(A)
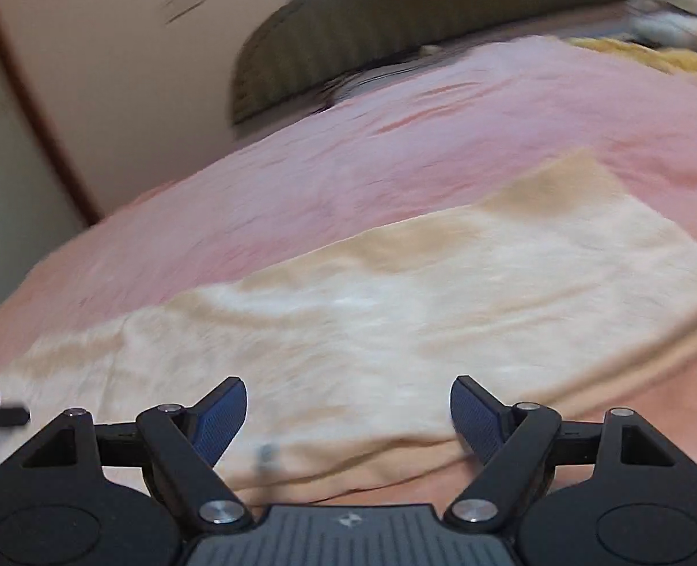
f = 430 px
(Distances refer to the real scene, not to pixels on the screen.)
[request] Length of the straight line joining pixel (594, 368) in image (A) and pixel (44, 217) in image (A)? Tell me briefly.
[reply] The distance is about 1838mm.
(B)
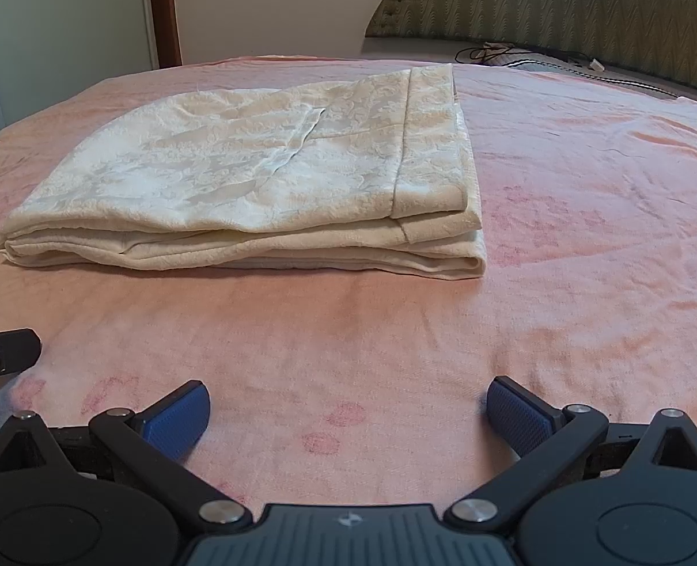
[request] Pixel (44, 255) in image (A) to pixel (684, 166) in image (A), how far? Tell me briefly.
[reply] They're about 1789mm apart.
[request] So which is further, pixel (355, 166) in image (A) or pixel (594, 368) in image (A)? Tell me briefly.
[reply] The farther one is pixel (355, 166) in image (A).
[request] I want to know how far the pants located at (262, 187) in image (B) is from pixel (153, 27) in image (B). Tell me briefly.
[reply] 1629mm or so.
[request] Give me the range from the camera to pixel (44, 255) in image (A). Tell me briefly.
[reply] Depth: 1351mm.
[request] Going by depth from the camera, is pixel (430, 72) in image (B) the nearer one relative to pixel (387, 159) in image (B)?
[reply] Nope
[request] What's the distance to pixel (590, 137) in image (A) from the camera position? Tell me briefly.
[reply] About 319mm.
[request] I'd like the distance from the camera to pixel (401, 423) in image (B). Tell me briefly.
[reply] About 134mm.
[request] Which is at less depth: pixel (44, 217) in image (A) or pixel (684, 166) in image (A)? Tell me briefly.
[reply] The nearer one is pixel (684, 166) in image (A).
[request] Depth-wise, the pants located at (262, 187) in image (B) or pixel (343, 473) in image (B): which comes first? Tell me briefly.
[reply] The nearer one is pixel (343, 473) in image (B).
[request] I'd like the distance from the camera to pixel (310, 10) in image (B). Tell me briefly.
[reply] About 1265mm from the camera.
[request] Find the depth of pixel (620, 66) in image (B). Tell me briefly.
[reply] Its depth is about 1133mm.
